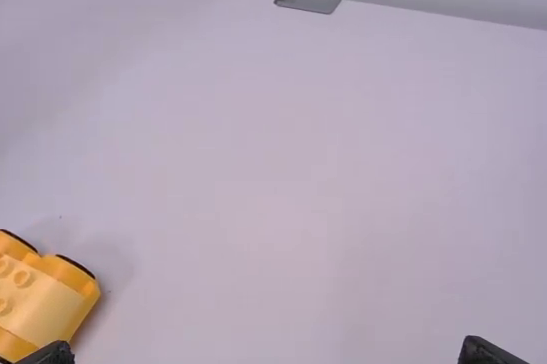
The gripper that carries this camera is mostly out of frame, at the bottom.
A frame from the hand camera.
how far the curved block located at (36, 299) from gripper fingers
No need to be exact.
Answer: 0.15 m
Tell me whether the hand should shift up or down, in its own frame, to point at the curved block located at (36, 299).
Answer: down
